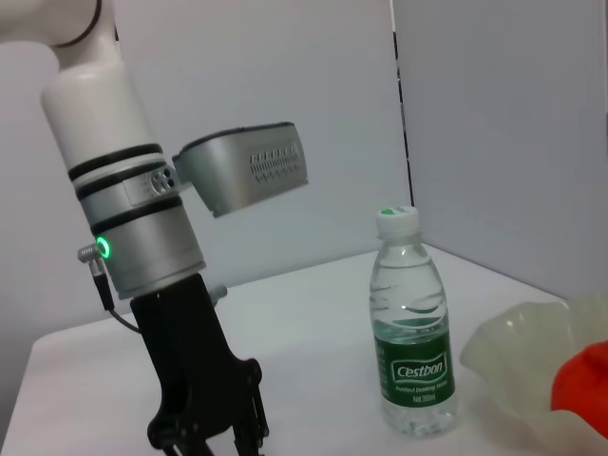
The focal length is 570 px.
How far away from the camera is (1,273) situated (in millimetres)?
787

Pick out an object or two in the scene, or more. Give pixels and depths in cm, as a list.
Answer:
- bottle [411, 332]: 43.3 cm

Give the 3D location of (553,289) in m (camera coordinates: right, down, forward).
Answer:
(0.285, 0.070, 0.681)

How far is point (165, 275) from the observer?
0.346m

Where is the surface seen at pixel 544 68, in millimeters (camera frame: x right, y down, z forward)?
(247, -169, 613)

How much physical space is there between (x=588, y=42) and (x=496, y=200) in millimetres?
240

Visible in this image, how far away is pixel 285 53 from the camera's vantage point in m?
0.844

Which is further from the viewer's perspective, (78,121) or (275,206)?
(275,206)

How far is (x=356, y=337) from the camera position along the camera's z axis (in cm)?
64.7

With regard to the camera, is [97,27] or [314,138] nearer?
[97,27]

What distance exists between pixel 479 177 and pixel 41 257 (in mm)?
606

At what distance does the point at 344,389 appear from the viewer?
546mm

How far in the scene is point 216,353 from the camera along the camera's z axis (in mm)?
362

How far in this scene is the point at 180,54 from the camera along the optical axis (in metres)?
0.801

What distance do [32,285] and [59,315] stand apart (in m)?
0.057

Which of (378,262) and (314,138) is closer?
(378,262)

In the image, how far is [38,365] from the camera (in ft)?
2.327

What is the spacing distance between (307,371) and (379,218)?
0.739 feet
